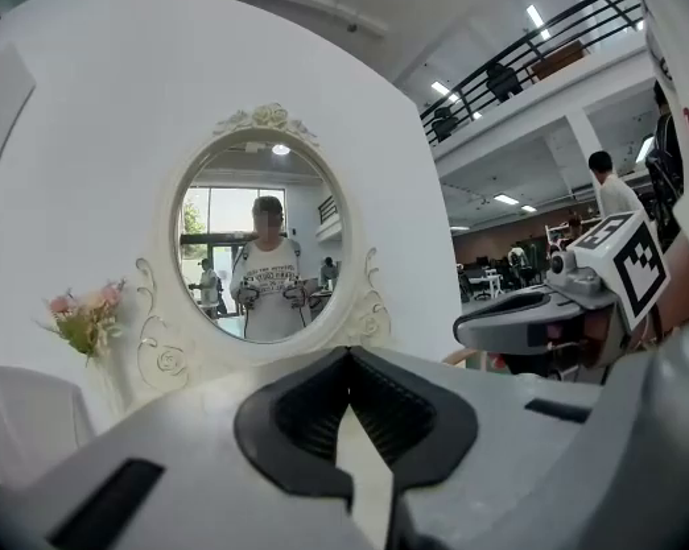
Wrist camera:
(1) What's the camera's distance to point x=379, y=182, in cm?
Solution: 65.9 centimeters.
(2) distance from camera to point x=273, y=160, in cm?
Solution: 51.4 centimeters.
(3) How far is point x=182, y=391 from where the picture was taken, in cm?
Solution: 36.0 centimeters.
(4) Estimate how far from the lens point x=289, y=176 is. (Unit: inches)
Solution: 21.1 inches.
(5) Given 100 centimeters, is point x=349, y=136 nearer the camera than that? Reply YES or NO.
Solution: YES.
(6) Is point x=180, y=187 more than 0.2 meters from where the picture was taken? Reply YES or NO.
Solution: YES.
